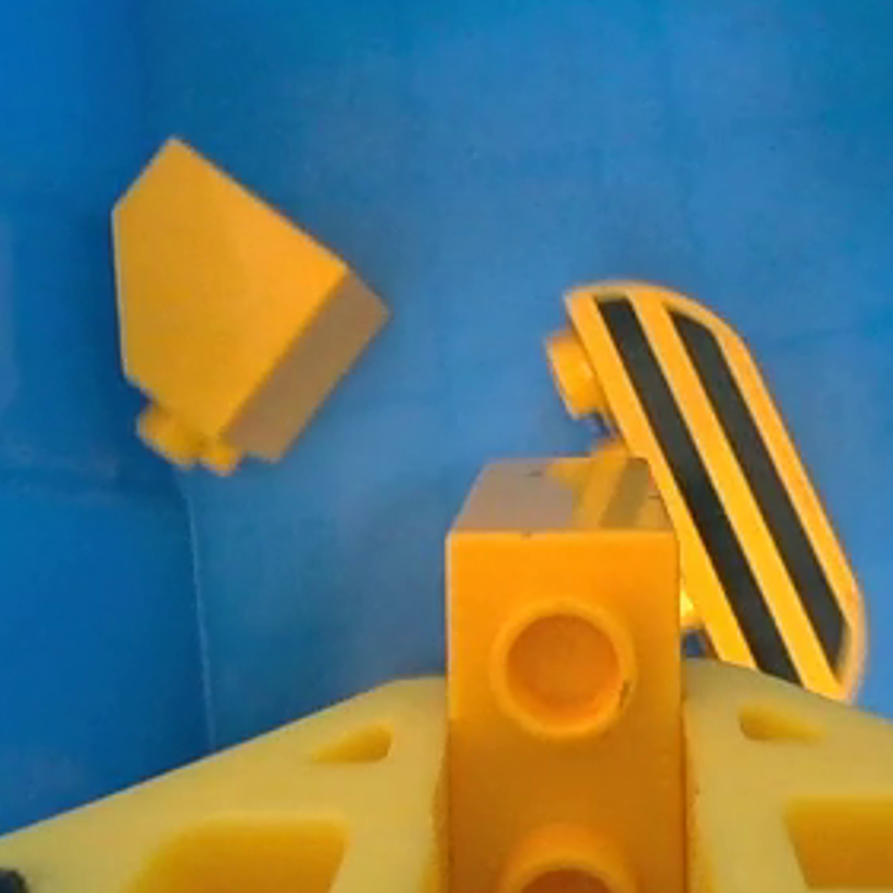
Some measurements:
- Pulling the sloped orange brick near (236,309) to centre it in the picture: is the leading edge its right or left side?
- right
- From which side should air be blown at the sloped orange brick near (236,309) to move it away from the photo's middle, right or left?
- right
